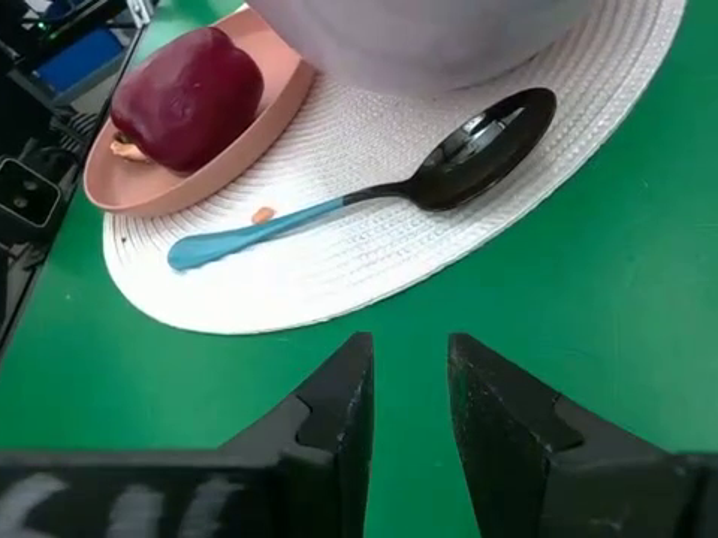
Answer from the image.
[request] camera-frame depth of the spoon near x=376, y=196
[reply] approximately 219 millimetres
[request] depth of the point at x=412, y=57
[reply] approximately 180 millimetres
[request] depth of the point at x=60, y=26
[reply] approximately 709 millimetres
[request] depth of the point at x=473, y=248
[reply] approximately 188 millimetres
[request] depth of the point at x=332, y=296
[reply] approximately 208 millimetres
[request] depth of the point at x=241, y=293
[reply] approximately 235 millimetres
